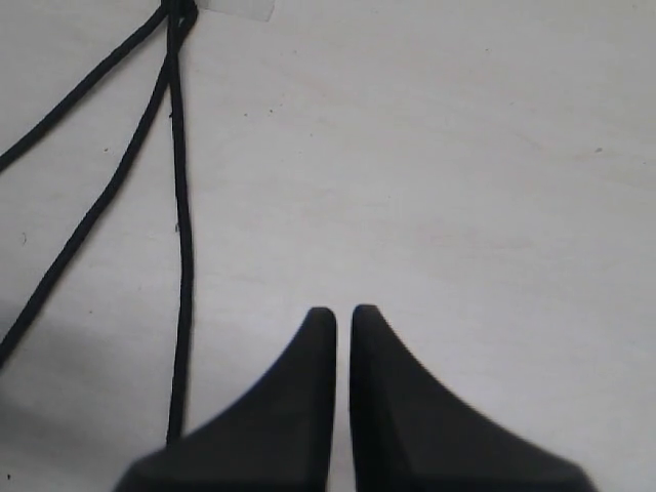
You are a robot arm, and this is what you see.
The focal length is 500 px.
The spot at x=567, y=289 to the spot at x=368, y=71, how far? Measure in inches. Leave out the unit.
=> 7.0
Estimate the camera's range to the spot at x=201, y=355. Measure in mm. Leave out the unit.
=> 276
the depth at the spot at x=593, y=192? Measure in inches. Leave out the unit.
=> 11.8
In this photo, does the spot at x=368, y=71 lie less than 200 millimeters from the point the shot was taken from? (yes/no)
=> no
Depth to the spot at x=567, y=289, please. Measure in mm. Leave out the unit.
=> 283
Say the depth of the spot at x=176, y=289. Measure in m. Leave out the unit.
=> 0.287
